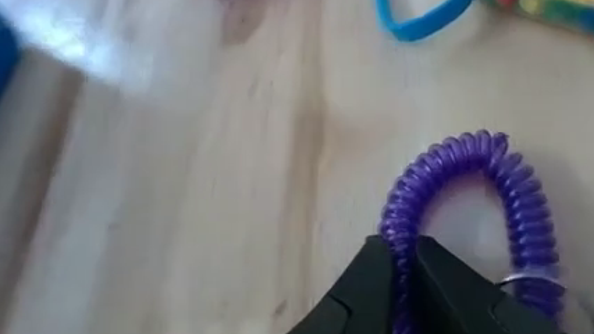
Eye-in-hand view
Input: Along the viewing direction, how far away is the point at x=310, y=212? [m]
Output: The z-distance from the camera to the point at x=310, y=212 is 0.111 m.
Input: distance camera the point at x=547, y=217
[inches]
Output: Looking through the camera, the point at x=547, y=217 is about 3.5 in away.
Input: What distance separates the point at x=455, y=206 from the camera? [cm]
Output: The range from the camera to the point at x=455, y=206 is 10.0 cm.
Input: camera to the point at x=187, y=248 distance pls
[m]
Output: The camera sees the point at x=187, y=248 at a depth of 0.121 m.
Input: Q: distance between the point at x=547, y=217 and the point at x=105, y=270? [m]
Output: A straight line from the point at x=547, y=217 to the point at x=105, y=270 would be 0.112 m long.
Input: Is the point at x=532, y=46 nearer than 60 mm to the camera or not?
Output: no
